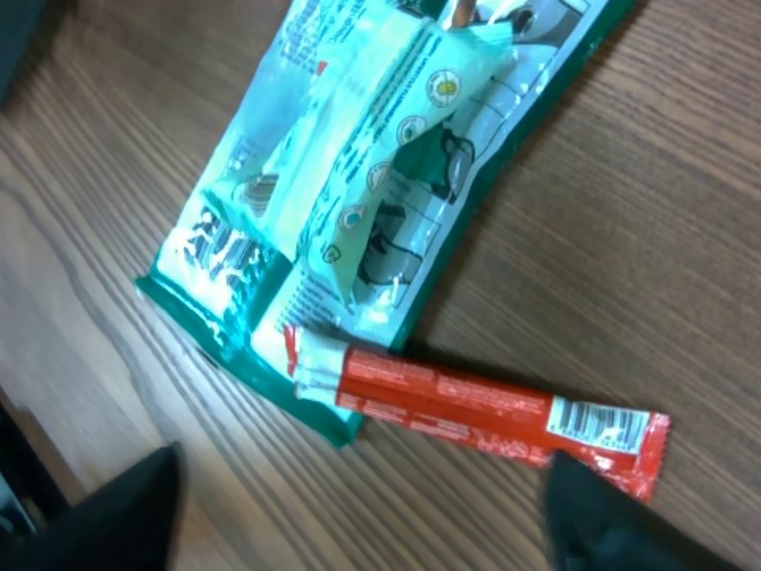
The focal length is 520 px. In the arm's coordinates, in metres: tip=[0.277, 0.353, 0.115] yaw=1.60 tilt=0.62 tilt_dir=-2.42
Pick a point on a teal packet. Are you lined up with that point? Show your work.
Teal packet: at (232, 291)
Going straight down, the gripper lands at: (486, 385)
Error right in the image ≈ -0.123 m
Error up in the image ≈ 0.037 m
Image right, in the arm's axes = (cos(yaw), sin(yaw)) = (cos(1.60), sin(1.60)) = (-0.029, 1.000)
Image up, in the arm's axes = (-sin(yaw), cos(yaw)) = (-1.000, -0.029)
Move = error right × image right + error up × image up = -0.123 × (-0.029, 1.000) + 0.037 × (-1.000, -0.029) = (-0.033, -0.124) m
Goal = tip + move = (0.277, 0.353) + (-0.033, -0.124) = (0.244, 0.229) m
Distance to move = √((-0.033)² + (-0.124)²) = 0.128 m
Lined up (within 0.02 m)? 0.128 ≥ 0.02, so no
